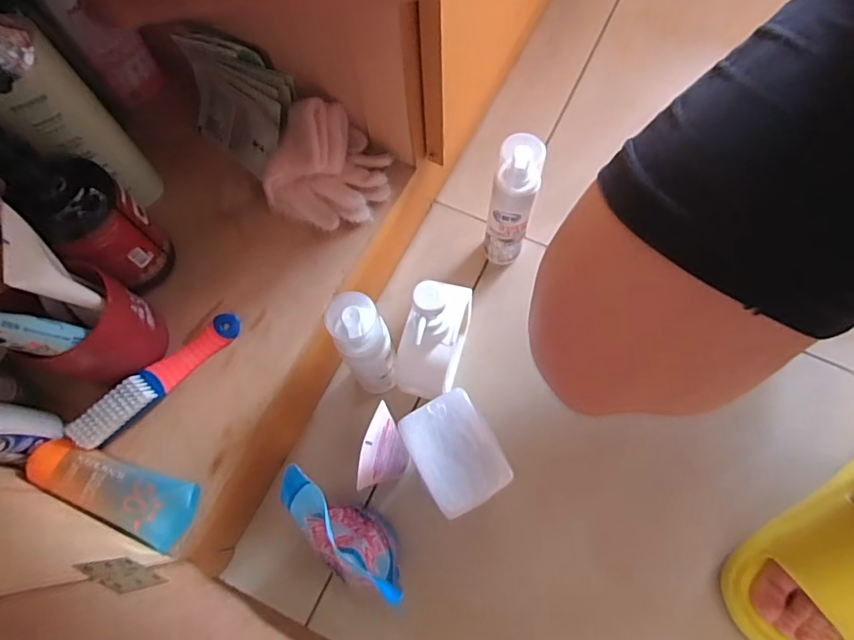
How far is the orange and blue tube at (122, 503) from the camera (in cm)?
41.0
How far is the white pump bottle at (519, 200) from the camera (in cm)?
55.4
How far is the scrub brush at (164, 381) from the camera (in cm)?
44.0
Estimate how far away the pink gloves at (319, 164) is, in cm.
50.7
